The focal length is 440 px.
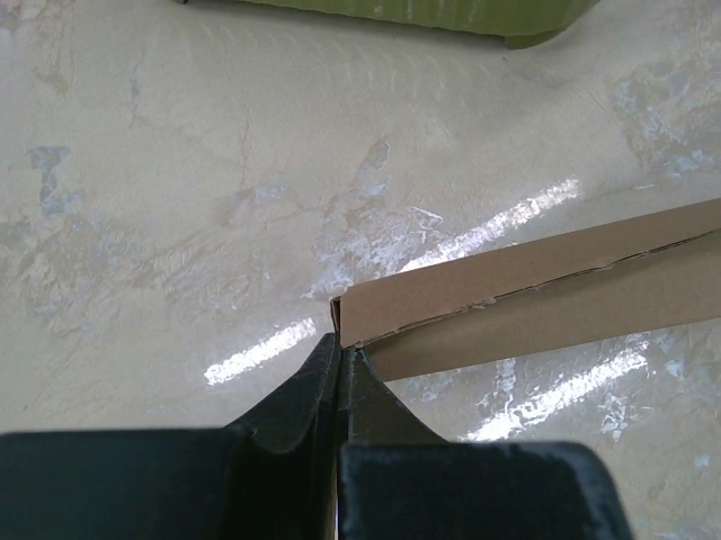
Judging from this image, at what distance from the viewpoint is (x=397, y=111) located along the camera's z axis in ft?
0.972

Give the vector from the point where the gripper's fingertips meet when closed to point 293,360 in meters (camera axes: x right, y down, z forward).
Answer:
(-0.040, 0.032, 0.136)

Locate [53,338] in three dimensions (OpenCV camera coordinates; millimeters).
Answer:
(-221, 45, 305)

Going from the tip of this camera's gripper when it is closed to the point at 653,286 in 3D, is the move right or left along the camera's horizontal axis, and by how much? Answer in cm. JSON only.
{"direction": "right", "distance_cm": 9.5}

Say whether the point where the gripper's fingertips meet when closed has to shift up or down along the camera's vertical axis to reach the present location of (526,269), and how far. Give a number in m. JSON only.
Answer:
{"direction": "up", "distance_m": 0.026}

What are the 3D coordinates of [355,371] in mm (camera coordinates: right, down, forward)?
(-3, 24, 108)

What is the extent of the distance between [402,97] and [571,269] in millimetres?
207

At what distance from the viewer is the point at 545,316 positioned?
0.135 m

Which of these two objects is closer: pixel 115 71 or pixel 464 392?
pixel 464 392

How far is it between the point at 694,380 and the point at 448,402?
0.145 metres

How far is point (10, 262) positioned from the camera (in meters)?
0.316

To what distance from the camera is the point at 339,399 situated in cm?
9.3

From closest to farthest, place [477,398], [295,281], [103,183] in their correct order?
1. [477,398]
2. [295,281]
3. [103,183]

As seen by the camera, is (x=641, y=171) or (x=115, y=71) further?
(x=115, y=71)

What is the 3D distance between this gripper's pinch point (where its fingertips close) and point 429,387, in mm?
142

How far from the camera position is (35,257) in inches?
12.37

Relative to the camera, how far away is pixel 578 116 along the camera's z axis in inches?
11.11

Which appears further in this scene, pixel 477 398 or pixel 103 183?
pixel 103 183

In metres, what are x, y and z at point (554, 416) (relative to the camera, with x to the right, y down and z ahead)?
(0.113, 0.087, 0.263)

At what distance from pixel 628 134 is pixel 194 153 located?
0.291 metres

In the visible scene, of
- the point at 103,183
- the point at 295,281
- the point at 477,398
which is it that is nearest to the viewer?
the point at 477,398

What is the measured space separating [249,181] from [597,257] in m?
0.235

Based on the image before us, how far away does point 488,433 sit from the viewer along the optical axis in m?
0.266

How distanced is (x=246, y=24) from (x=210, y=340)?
0.749 feet

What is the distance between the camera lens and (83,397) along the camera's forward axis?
29.8cm

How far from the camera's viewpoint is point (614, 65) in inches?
11.15

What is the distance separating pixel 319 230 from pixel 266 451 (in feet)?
0.844
